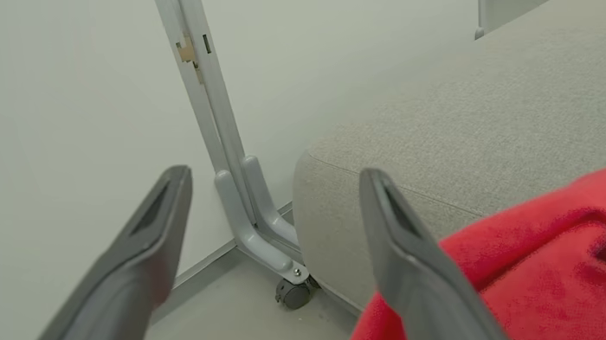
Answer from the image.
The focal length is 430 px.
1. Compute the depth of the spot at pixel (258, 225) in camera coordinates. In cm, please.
92.9 centimeters
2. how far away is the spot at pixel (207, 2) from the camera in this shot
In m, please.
0.750 meters
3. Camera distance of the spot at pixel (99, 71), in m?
0.651 meters
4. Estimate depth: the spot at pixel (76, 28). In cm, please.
61.4 centimeters
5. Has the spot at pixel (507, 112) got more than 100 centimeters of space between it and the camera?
no
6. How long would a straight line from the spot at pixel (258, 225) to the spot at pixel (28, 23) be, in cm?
57.6 centimeters
